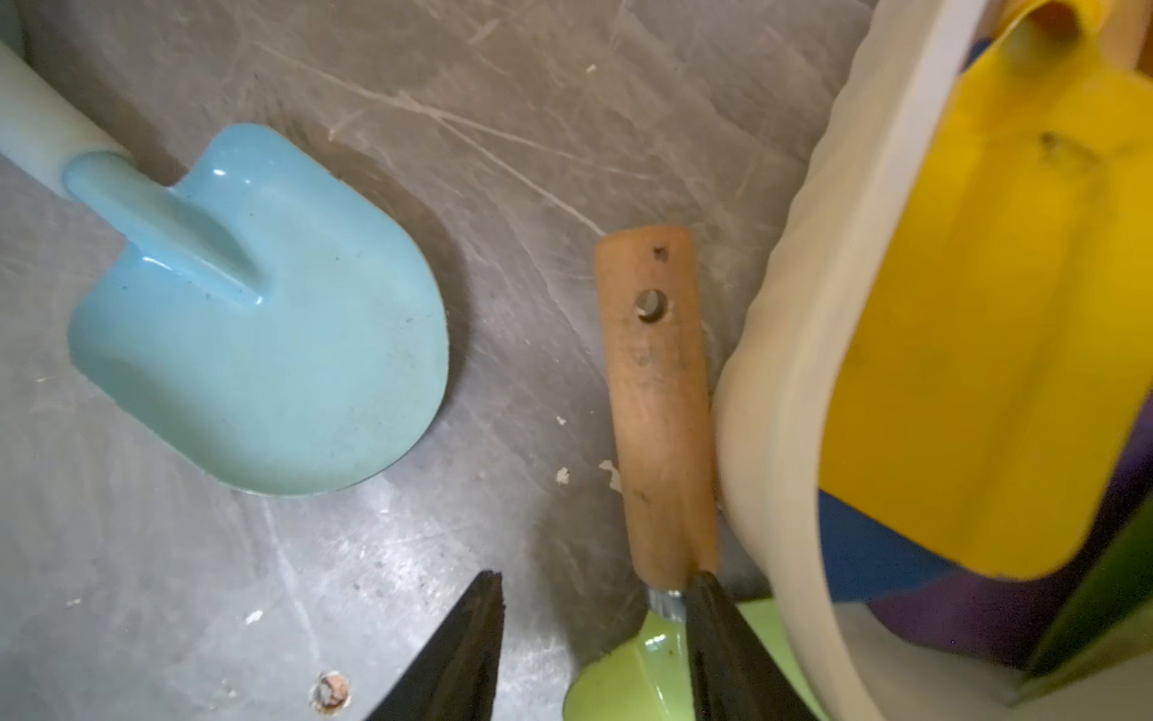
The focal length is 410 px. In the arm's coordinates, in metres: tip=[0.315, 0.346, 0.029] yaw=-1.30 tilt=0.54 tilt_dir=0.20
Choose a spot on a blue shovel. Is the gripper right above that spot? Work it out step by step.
Blue shovel: at (262, 349)
Spot straight below the gripper: (586, 557)
Error right in the picture ≈ -0.090 m
Error up in the picture ≈ 0.054 m
Picture right, in the arm's axes = (cos(yaw), sin(yaw)) = (cos(-1.30), sin(-1.30)) = (0.267, -0.964)
Picture up, in the arm's axes = (-sin(yaw), cos(yaw)) = (0.964, 0.267)
Move = error right * picture right + error up * picture up = -0.090 * (0.267, -0.964) + 0.054 * (0.964, 0.267) = (0.028, 0.101) m
Goal = tip + move = (0.315, 0.346) + (0.028, 0.101) = (0.343, 0.447) m
Length of the move = sqrt(0.028^2 + 0.101^2) = 0.105 m
Lined up (within 0.02 m)? 0.105 >= 0.02, so no
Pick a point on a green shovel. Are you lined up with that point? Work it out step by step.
Green shovel: at (661, 406)
Spot straight below the gripper: (586, 557)
Error right in the picture ≈ 0.015 m
Error up in the picture ≈ 0.042 m
Picture right, in the arm's axes = (cos(yaw), sin(yaw)) = (cos(-1.30), sin(-1.30)) = (0.267, -0.964)
Picture up, in the arm's axes = (-sin(yaw), cos(yaw)) = (0.964, 0.267)
Move = error right * picture right + error up * picture up = 0.015 * (0.267, -0.964) + 0.042 * (0.964, 0.267) = (0.044, -0.003) m
Goal = tip + move = (0.315, 0.346) + (0.044, -0.003) = (0.359, 0.343) m
Length of the move = sqrt(0.044^2 + (-0.003)^2) = 0.044 m
Lined up (within 0.02 m)? 0.044 >= 0.02, so no
